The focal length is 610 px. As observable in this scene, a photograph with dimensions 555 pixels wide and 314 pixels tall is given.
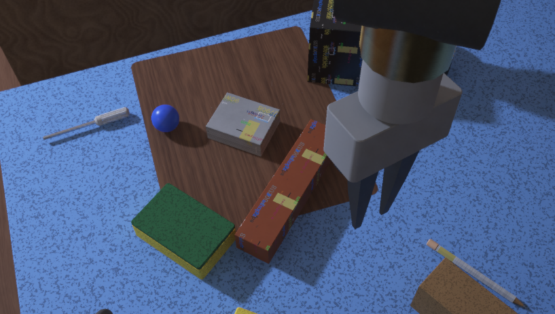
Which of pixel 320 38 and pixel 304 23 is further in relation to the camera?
pixel 304 23

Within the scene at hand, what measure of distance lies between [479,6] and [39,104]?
75.2 cm

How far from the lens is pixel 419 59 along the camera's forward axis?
405 mm

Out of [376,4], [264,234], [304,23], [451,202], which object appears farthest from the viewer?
[304,23]

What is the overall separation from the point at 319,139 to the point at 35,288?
0.41 meters

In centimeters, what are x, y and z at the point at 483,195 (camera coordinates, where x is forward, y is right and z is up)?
(83.2, 27.9, -5.3)

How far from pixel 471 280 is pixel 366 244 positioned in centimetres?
14.5

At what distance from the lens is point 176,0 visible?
125.3 centimetres

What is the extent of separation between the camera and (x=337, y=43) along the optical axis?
2.879 ft

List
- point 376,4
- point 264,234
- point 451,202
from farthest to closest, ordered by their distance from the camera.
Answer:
point 451,202, point 264,234, point 376,4

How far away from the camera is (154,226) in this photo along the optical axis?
769mm

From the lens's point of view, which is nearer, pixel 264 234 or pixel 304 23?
pixel 264 234

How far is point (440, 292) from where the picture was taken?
69.0 cm

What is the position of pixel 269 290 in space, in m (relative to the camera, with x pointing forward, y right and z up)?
(0.757, -0.009, -0.164)

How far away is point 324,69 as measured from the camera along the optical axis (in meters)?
0.92

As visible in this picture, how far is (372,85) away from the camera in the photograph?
445 millimetres

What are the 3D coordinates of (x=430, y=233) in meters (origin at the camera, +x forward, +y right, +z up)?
(0.801, 0.199, -0.099)

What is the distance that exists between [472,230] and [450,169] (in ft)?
0.32

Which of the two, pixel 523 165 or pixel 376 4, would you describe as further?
pixel 523 165

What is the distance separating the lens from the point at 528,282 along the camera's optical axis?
760 mm

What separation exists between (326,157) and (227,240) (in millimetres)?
177

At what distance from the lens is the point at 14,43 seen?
1197mm

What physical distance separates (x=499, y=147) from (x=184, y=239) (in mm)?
463
